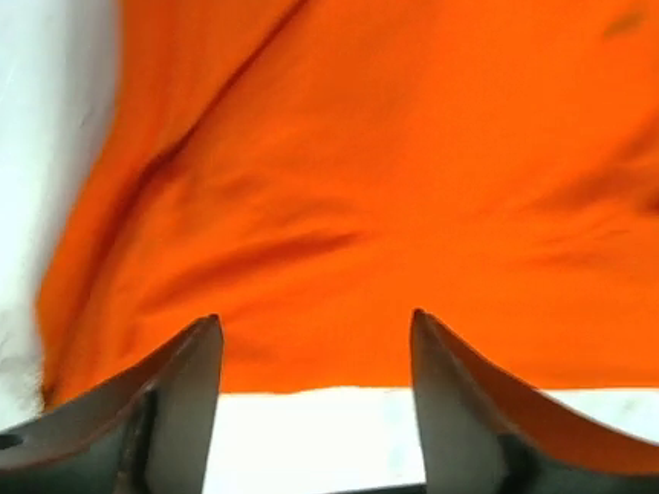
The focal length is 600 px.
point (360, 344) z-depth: 26.8 centimeters.
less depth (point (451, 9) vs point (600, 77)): Point (451, 9).
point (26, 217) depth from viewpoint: 19.2 centimeters.
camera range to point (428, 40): 21.0 centimeters.
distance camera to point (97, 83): 18.2 centimeters.
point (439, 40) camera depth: 21.1 centimeters.
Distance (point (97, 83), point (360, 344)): 15.3 centimeters.
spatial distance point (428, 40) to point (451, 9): 1.2 centimeters.
